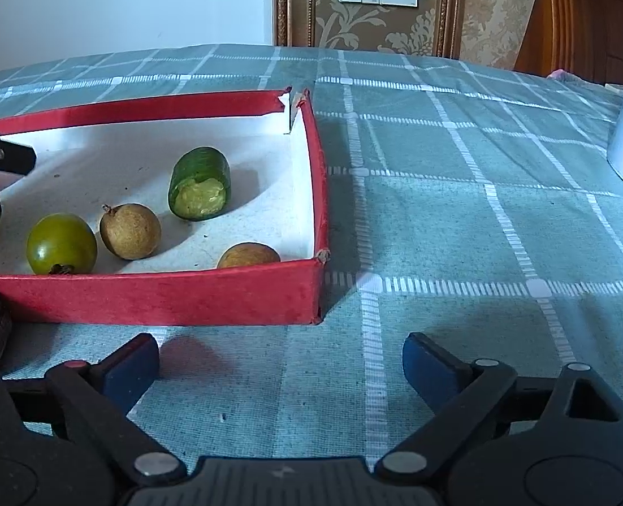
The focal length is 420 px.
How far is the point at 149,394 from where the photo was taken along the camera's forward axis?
5.54 inches

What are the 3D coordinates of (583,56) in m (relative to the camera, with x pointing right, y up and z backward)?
(0.706, 0.488, -0.827)

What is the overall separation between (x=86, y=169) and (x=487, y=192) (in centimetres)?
27.7

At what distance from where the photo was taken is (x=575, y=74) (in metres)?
0.840

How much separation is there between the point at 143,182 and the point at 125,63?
1.199ft

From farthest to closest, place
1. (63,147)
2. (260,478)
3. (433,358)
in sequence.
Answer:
(63,147), (433,358), (260,478)

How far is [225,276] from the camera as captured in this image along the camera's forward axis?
0.146 m

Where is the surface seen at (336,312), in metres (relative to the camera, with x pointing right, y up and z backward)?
(0.011, -0.026, -0.180)

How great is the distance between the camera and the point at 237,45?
55.4 centimetres

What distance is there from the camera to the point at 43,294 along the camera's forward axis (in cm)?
14.2

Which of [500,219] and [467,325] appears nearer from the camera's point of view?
[467,325]

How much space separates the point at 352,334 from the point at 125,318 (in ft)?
0.304

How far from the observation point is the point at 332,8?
73.8cm

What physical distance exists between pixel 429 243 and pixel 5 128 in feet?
1.104

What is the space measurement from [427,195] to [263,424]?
177mm

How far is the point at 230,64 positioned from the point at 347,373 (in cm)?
44.5

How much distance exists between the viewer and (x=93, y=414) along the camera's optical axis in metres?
0.067

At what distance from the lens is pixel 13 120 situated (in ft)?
0.895

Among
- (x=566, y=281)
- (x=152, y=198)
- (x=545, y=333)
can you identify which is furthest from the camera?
(x=152, y=198)

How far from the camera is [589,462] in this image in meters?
0.051

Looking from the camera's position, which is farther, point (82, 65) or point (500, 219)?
point (82, 65)

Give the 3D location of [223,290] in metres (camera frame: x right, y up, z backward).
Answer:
(-0.032, -0.014, -0.151)

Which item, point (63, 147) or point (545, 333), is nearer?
point (545, 333)
